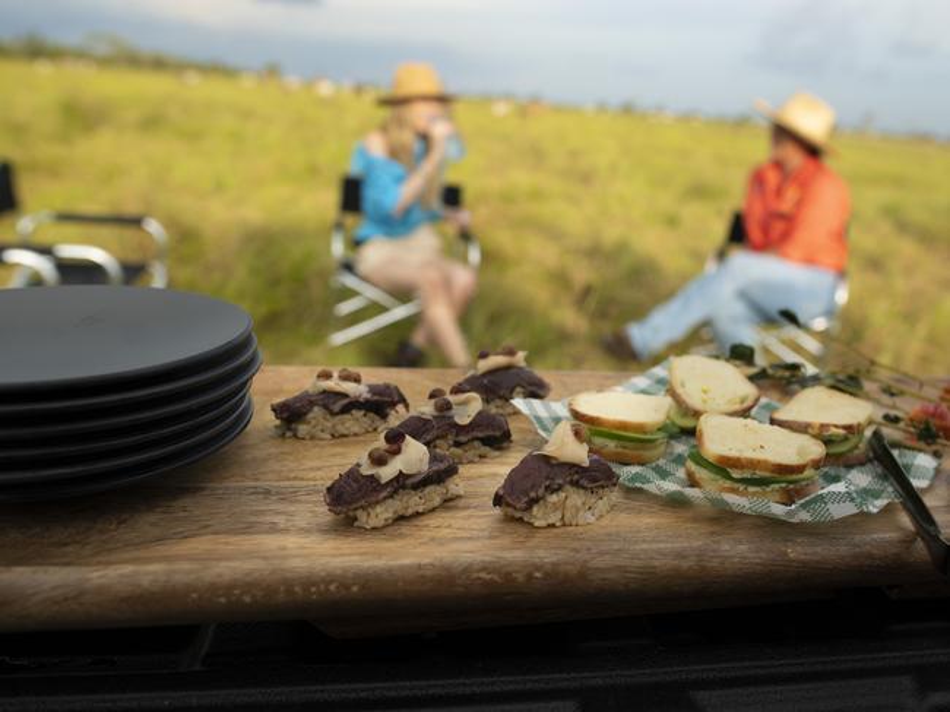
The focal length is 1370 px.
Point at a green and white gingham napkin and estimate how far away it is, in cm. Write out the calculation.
Location: (680, 489)
Edge pixels: (513, 401), (928, 486)
Size in the image = √((928 - 513)² + (486 - 401)²) = 424 px
Actual size ≈ 29.2 cm
Distance from the camera = focal length × actual size / size in the image = 1370 × 29.2 / 424 = 94.3 cm
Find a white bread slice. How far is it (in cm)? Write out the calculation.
Location: (749, 491)
Edge pixels: (686, 475), (817, 490)
Size in the image = √((817 - 686)² + (490 - 475)²) = 132 px
Actual size ≈ 8.9 cm
Distance from the camera = focal length × actual size / size in the image = 1370 × 8.9 / 132 = 92.4 cm
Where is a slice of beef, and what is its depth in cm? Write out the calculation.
Location: (341, 402)
Edge pixels: (271, 410), (405, 396)
Size in the image = √((405 - 271)² + (410 - 396)²) = 135 px
Actual size ≈ 9.7 cm
Distance from the camera = focal length × actual size / size in the image = 1370 × 9.7 / 135 = 98.4 cm
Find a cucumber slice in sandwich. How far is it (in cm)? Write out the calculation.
Location: (753, 459)
Edge pixels: (690, 451), (816, 470)
Size in the image = √((816 - 690)² + (470 - 451)²) = 127 px
Actual size ≈ 8.5 cm
Distance from the camera = focal length × actual size / size in the image = 1370 × 8.5 / 127 = 91.7 cm
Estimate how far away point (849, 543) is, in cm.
88.3
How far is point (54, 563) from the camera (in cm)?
79.5
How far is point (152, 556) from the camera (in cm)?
80.6
